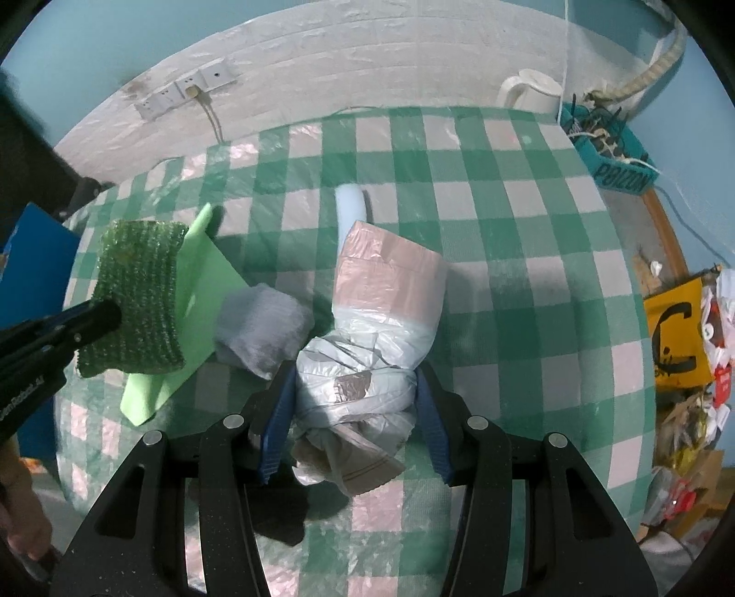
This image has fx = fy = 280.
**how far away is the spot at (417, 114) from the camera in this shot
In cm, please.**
20.9 cm.

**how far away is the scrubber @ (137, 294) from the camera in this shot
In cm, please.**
14.0 cm.

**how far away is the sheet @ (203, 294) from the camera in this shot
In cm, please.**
20.2 cm.

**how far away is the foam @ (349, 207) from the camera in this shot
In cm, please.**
19.4 cm.

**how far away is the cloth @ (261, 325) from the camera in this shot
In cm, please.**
15.1 cm.

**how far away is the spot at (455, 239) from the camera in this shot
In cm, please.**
18.8 cm.

